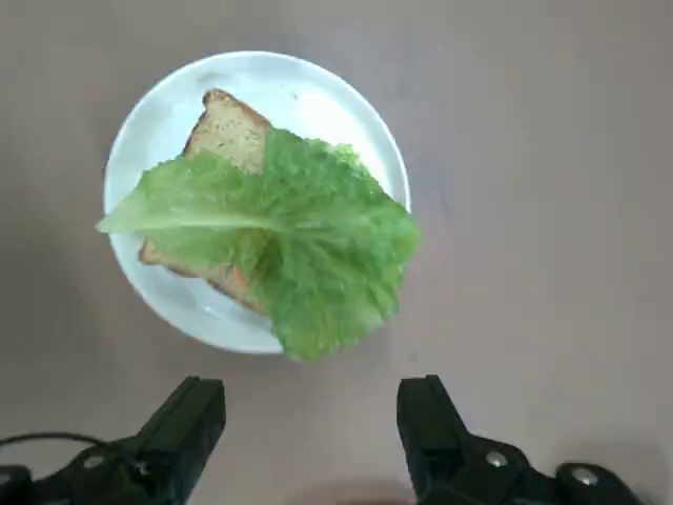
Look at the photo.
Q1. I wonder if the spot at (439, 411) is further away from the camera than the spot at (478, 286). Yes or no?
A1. no

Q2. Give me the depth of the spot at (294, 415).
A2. As far as I can tell, the spot at (294, 415) is 307 mm from the camera.

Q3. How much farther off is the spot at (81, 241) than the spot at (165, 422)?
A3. How much farther the spot at (81, 241) is than the spot at (165, 422) from the camera: 159 mm.

